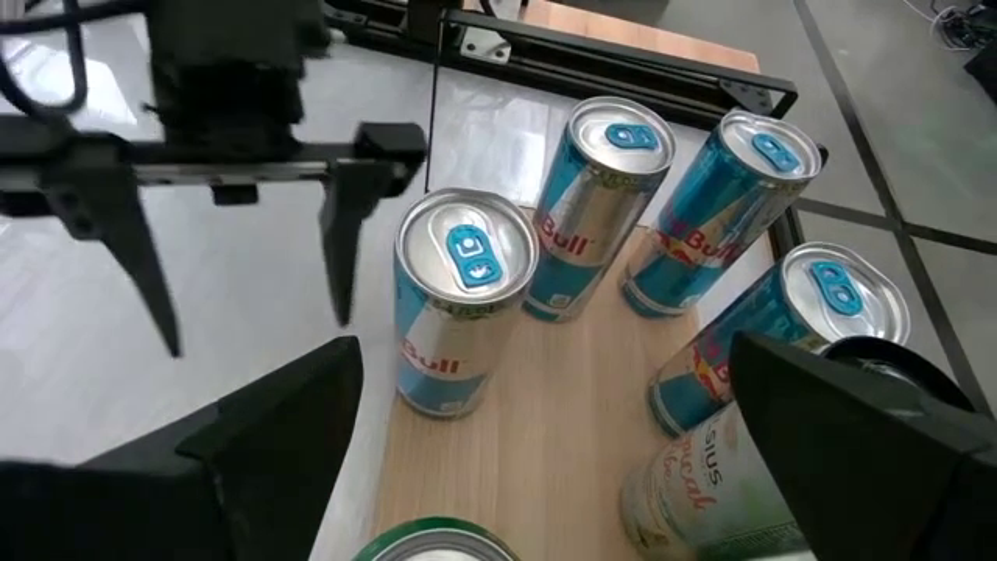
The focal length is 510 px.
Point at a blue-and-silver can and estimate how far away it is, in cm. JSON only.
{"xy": [756, 164], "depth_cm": 23.9}
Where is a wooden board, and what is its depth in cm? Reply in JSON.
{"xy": [517, 468], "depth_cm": 27.2}
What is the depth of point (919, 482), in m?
0.062
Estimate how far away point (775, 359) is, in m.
0.090
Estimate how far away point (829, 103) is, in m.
2.238
